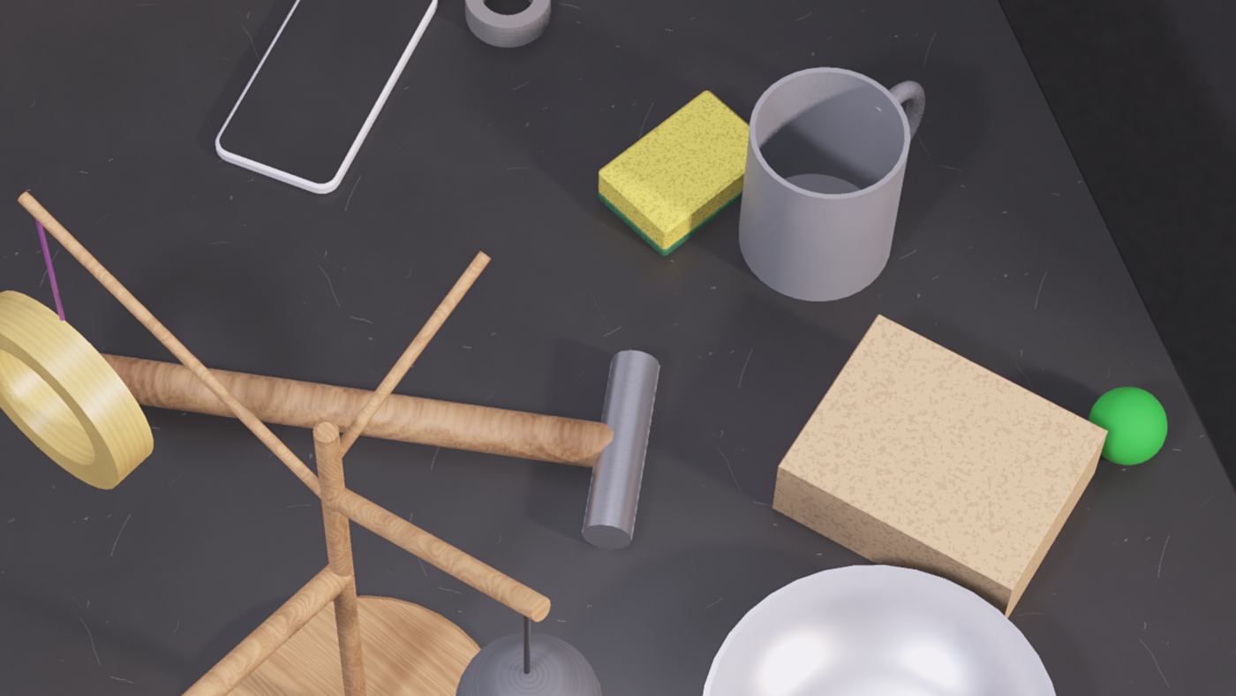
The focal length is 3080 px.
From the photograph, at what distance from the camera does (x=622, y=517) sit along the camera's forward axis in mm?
1646

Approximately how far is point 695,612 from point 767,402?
5.40 inches

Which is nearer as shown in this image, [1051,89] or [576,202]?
[576,202]

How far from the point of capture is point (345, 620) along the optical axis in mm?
1472

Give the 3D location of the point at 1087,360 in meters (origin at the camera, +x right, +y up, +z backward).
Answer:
(0.264, -0.007, -1.733)

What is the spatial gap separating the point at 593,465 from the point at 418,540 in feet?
1.14

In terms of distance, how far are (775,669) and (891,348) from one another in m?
0.19

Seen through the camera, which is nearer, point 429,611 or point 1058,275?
point 429,611

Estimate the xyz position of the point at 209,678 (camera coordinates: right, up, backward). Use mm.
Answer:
(-184, -149, -1393)

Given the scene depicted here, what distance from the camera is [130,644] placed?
1627 millimetres

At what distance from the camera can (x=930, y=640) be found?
1.62m

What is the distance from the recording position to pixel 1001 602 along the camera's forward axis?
1.62 metres

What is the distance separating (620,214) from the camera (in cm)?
177.1

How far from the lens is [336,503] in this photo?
4.489 ft

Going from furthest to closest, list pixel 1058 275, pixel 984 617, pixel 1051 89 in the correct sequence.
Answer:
pixel 1051 89 → pixel 1058 275 → pixel 984 617

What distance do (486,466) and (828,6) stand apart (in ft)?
1.24

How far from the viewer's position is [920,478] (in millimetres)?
1636
